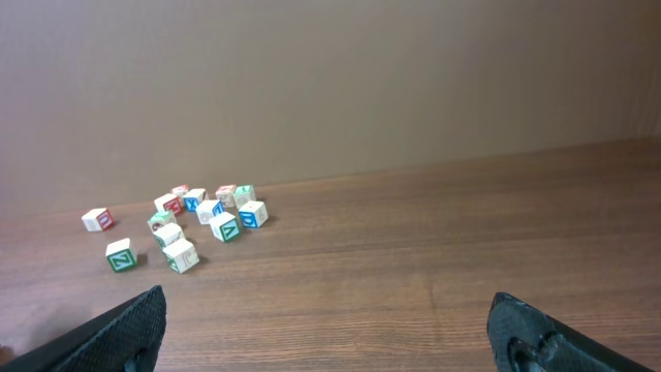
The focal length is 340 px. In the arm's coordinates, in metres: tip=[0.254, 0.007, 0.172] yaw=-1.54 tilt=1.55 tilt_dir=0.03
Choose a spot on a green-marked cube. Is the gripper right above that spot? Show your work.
Green-marked cube: at (223, 223)
Spot straight below the gripper: below the image
Offset right in the image ≈ -0.178 m
Offset up in the image ≈ 0.342 m
Image right, in the arm's axes = (cos(yaw), sin(yaw)) = (cos(-1.54), sin(-1.54)) = (0.031, -1.000)
Image up, in the arm's axes = (-sin(yaw), cos(yaw)) = (1.000, 0.031)
Move = offset right · image right + offset up · image up = -0.178 · (0.031, -1.000) + 0.342 · (1.000, 0.031) = (0.336, 0.189) m
New position = tip + move = (0.254, 0.007) + (0.336, 0.189) = (0.590, 0.196) m
Distance to move = √(0.336² + 0.189²) = 0.386 m
Lined up (within 0.02 m)? 0.386 ≥ 0.02, so no
